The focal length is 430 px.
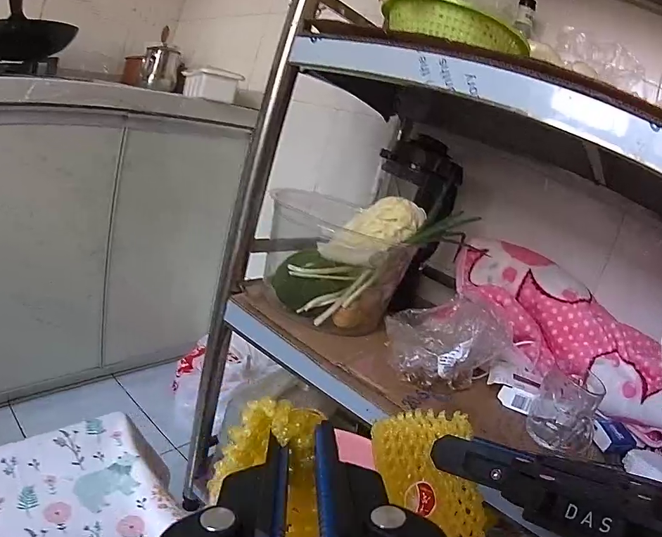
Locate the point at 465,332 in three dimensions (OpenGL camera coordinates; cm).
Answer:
(15.4, -6.9, -47.4)

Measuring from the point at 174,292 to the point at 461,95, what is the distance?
0.947 metres

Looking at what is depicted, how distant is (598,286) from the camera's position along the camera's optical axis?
0.662 meters

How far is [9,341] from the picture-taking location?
2.556ft

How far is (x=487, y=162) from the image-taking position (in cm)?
77.5

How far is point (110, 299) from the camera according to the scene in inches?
38.48

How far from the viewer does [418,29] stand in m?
0.477

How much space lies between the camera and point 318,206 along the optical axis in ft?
2.269

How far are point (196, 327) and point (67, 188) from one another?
0.608m

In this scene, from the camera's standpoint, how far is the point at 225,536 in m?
0.067

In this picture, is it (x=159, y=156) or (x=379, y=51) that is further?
(x=159, y=156)

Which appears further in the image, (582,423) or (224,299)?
(224,299)

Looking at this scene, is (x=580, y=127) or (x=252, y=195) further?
(x=252, y=195)

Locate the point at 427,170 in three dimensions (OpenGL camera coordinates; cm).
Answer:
(15.8, 16.3, -68.9)

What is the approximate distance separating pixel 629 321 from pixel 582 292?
0.121 meters

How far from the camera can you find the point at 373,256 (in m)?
0.539

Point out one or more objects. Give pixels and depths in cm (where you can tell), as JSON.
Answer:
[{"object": "crumpled yellow net sleeve", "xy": [261, 437]}, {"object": "table", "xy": [39, 483], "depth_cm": 25.4}, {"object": "metal shelf rack", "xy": [553, 96], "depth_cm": 35.2}]

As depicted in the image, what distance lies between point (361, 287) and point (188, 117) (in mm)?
661
